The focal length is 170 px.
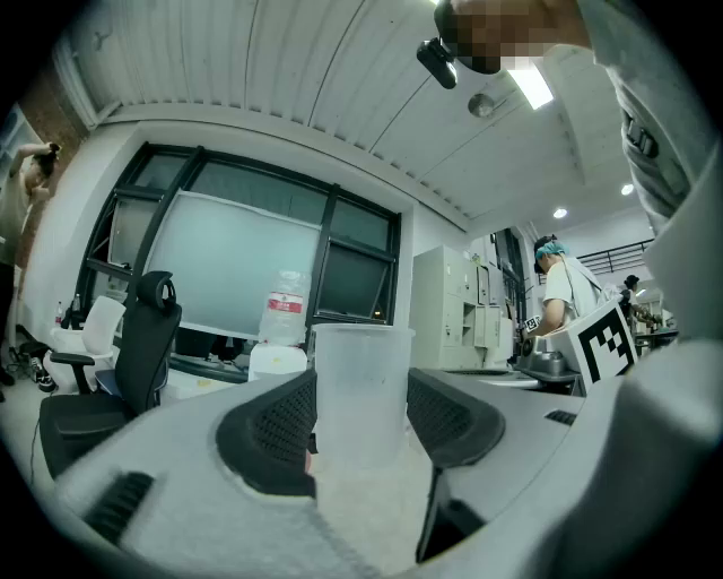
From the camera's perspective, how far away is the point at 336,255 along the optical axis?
5.905 feet

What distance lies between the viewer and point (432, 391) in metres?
0.069

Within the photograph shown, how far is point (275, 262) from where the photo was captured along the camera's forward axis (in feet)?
4.920

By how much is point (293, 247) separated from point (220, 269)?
70.8 centimetres

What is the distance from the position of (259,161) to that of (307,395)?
2280 millimetres

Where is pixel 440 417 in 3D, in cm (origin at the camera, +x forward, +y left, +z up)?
(6.0, -3.4, -5.7)

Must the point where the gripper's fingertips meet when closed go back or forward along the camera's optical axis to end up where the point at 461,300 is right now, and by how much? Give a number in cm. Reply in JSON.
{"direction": "forward", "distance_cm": 132.4}

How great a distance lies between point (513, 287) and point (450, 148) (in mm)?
4432

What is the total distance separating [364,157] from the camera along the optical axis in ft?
5.295

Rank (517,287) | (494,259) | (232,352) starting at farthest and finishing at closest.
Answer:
1. (517,287)
2. (494,259)
3. (232,352)

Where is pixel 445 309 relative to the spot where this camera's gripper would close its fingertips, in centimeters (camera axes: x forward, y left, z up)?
(120.3, -67.8, -12.7)

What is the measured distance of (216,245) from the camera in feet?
4.114

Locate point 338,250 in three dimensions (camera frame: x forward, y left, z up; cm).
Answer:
(181.3, 25.9, 40.2)

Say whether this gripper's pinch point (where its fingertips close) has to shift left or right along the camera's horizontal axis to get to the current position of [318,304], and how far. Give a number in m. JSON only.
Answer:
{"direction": "left", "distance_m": 0.420}

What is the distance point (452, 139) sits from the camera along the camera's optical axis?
1.249m

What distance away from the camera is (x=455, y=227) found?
7.600 ft

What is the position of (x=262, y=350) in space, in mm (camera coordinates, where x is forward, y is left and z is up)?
(797, 526, -331)

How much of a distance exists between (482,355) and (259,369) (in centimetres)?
199.5

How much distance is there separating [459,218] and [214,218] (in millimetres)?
3093

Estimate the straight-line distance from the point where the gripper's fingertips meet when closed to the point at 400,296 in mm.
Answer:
1778

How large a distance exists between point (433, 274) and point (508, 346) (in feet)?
4.724

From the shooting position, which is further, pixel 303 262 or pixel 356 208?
pixel 356 208

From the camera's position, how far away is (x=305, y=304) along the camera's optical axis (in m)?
0.981

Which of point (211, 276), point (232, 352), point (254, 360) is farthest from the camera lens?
point (232, 352)

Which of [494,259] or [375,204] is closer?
[375,204]

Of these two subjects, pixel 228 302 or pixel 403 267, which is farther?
pixel 403 267

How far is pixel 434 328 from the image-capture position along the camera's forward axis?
1.343 meters
